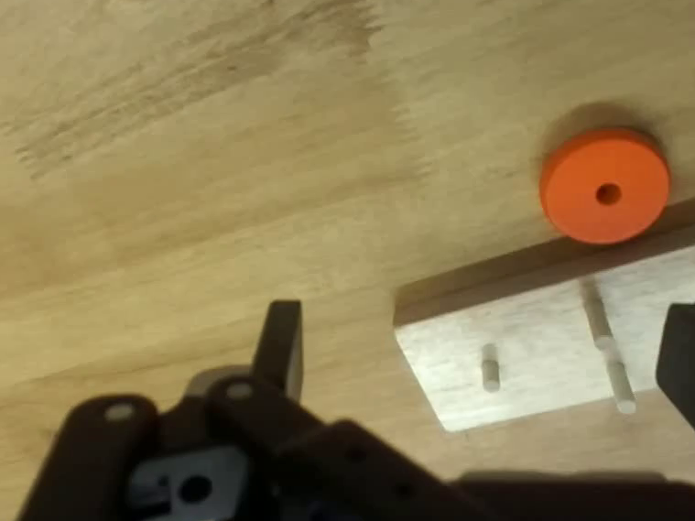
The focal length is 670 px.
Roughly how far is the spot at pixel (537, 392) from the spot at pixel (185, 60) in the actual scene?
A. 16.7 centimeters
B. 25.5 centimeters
A

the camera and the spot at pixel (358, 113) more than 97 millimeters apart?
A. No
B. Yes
B

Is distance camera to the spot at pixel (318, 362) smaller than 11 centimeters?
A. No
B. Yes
A

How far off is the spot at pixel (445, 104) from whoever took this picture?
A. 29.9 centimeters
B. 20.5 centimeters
B

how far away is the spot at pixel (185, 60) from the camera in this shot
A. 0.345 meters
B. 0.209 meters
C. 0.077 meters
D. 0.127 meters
B

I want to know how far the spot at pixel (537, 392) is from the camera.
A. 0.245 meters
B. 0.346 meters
A

